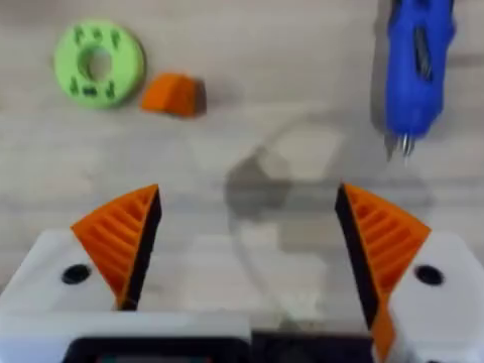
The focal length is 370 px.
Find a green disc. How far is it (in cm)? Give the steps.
Location: (94, 35)
Opposite edges: (66, 32), (127, 93)
Apparent span = √((127 − 66)² + (93 − 32)²) = 86 px
Real span ≈ 8.8 cm
Depth = focal length × real span ÷ apparent span = 370 × 8.8 ÷ 86 = 37.9 cm
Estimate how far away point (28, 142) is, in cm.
40.5
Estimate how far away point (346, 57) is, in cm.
35.2
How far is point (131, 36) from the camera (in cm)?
37.5
